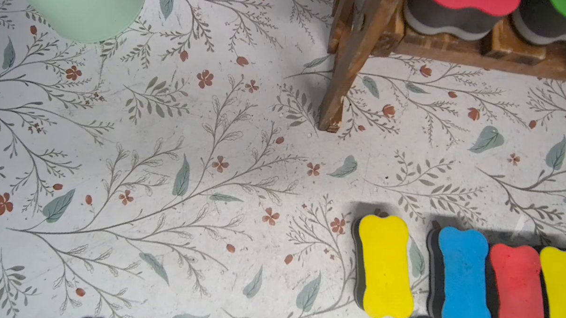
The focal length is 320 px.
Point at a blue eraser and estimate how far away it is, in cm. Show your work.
Pixel: (463, 244)
Edge pixels: (443, 281), (485, 280)
Size in pixels = √((485 − 443)² + (281 − 280)²) = 42 px
Real size ≈ 3.1 cm
Depth = focal length × real size / size in pixels = 320 × 3.1 / 42 = 23.6 cm
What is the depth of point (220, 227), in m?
0.272
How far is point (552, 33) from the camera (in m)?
0.133
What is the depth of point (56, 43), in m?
0.314
